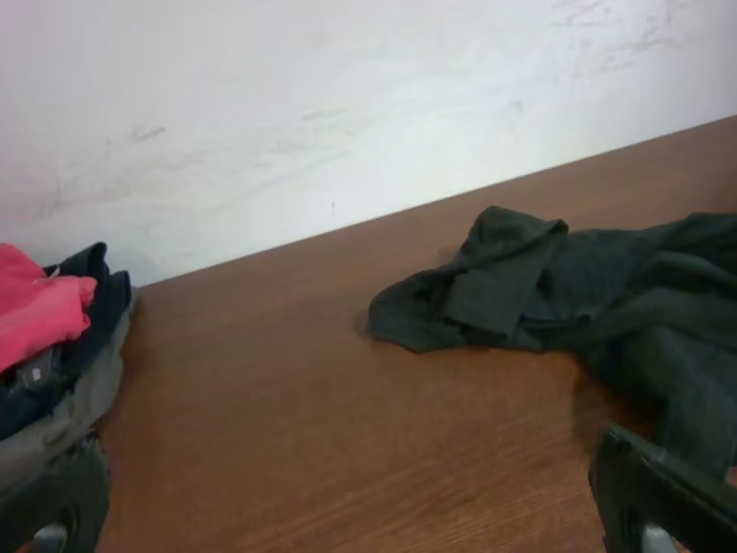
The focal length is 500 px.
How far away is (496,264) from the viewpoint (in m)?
0.41

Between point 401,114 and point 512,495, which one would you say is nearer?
point 512,495

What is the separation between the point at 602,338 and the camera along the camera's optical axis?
1.136 feet

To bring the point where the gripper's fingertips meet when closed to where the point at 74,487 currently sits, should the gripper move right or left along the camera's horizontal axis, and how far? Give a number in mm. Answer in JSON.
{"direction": "left", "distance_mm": 46}

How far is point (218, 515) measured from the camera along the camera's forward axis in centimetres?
29.4

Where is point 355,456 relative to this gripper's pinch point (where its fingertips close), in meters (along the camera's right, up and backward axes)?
(-0.005, -0.081, -0.221)

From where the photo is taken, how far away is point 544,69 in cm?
64.3

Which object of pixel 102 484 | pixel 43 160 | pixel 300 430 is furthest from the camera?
pixel 43 160

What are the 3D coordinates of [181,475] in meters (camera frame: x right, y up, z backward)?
(-0.124, -0.132, -0.326)

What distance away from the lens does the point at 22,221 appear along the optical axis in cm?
53.2

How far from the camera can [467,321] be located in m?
0.38

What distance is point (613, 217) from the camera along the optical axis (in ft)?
1.79

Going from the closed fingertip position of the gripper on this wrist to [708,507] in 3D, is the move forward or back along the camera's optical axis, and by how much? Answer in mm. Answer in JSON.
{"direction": "back", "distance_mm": 29}

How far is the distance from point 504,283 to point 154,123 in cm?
40.3

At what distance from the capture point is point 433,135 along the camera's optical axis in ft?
2.08

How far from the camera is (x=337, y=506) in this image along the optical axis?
287 mm

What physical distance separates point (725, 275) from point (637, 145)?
45.5 centimetres

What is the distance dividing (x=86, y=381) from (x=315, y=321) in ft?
0.64

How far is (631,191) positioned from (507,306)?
0.32 metres

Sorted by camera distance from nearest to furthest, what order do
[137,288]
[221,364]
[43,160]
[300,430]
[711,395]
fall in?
[711,395] → [300,430] → [221,364] → [43,160] → [137,288]

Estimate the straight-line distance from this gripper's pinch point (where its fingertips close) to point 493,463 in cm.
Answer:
22.8

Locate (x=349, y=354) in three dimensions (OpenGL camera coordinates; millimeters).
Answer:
(-16, -64, -412)

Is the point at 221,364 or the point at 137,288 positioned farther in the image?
the point at 137,288

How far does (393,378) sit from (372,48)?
387 mm

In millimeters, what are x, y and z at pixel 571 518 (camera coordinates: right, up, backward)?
(105, -125, -258)

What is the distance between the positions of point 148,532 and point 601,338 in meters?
0.32

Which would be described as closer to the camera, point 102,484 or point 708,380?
point 102,484
